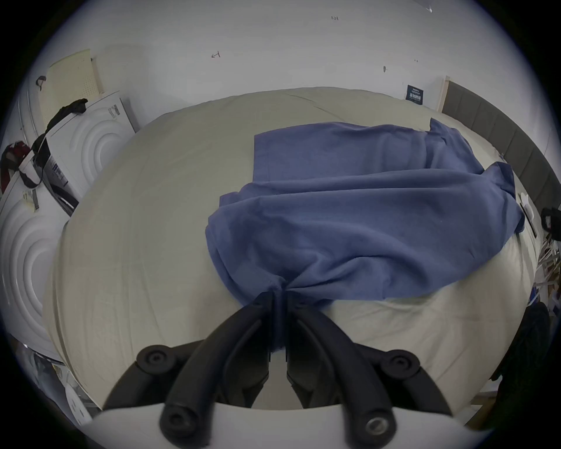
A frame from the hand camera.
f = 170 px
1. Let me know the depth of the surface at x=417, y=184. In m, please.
0.154 m
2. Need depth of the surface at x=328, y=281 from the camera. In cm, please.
12.1 cm
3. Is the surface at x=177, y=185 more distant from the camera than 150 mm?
Yes
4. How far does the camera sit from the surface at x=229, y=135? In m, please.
0.298 m
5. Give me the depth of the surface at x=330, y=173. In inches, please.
7.6 in
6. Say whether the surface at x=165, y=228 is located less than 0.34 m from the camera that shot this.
Yes
